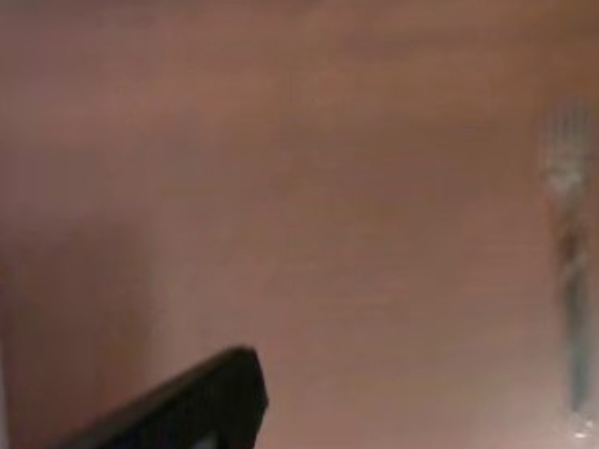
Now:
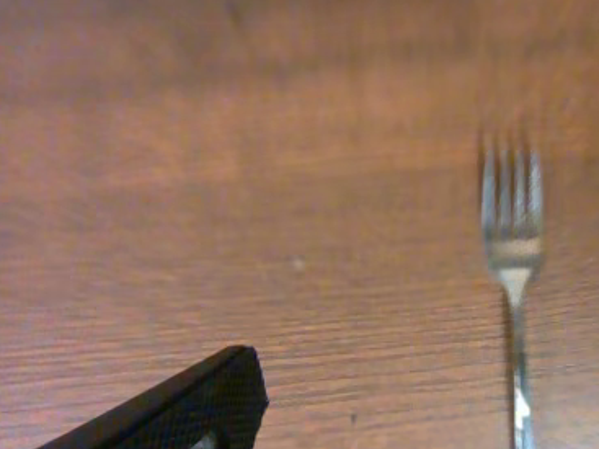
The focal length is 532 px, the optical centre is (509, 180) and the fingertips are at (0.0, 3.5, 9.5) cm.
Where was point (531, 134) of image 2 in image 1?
[576, 94]
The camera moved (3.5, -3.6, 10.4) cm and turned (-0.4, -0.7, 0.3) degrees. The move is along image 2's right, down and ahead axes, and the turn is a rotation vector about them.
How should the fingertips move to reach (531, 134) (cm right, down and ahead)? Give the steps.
Match in image 1: (576, 94)
Lens distortion: small
Without the rotation = (576, 94) rotated by (0.4, 0.7, -0.3) degrees = (582, 90)
Disparity in x = 582 - 531 = 51 px
Pixels from centre = 582 - 509 = 73 px
Depth = (focal length * move right - pixels from centre * move ahead) / disparity = (532 * 3.5 - 73 * 10.4) / 51 = (1862 - 759.2) / 51 = 1102.8 / 51 = 21.6 cm
Right of the camera = (x - centre x) * depth / focal length = (531 - 509) * 21.6 / 532 = 0.9 cm
Down from the camera = (y - centre y) * depth / focal length = (134 - 180) * 21.6 / 532 = -1.9 cm
Offset = (right, down, depth) - fingertips = (0.9, -1.9, 21.6) - (0.0, 3.5, 9.5) = (0.9, -5.4, 12.1) cm
Between the fingers? no
